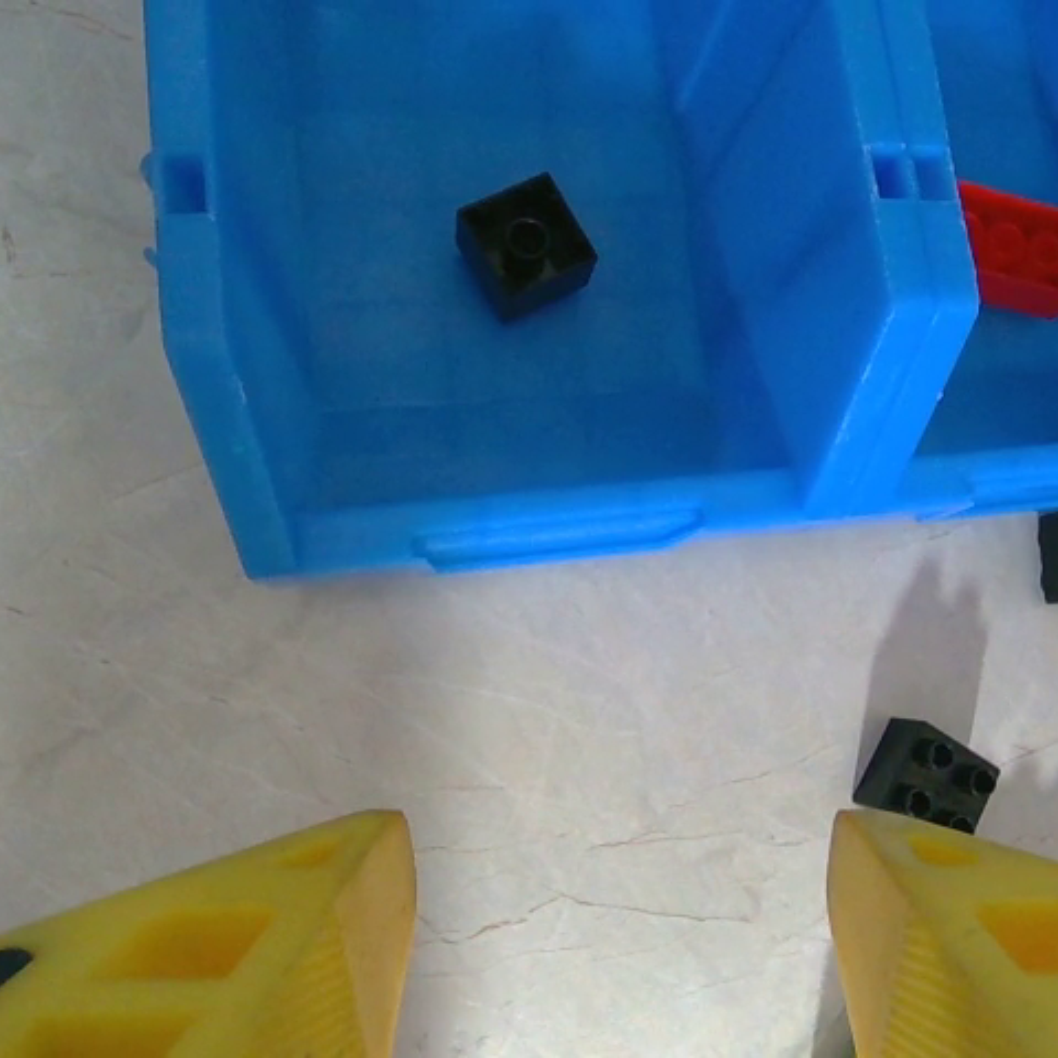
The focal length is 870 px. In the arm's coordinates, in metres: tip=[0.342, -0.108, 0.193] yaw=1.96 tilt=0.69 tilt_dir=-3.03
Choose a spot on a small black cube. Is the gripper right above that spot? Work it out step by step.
Small black cube: pixel (530, 254)
Where the gripper would land: (487, 764)
Gap right in the image ≈ 0.006 m
Gap up in the image ≈ 0.149 m
Image right, in the arm's axes = (cos(yaw), sin(yaw)) = (cos(1.96), sin(1.96)) = (-0.379, 0.925)
Image up, in the arm's axes = (-sin(yaw), cos(yaw)) = (-0.925, -0.379)
Move = gap right · image right + gap up · image up = 0.006 · (-0.379, 0.925) + 0.149 · (-0.925, -0.379) = (-0.140, -0.051) m
Target = tip + move = (0.342, -0.108) + (-0.140, -0.051) = (0.202, -0.159) m
Length of the move = √((-0.140)² + (-0.051)²) = 0.149 m
Lined up (within 0.02 m)? 0.149 ≥ 0.02, so no
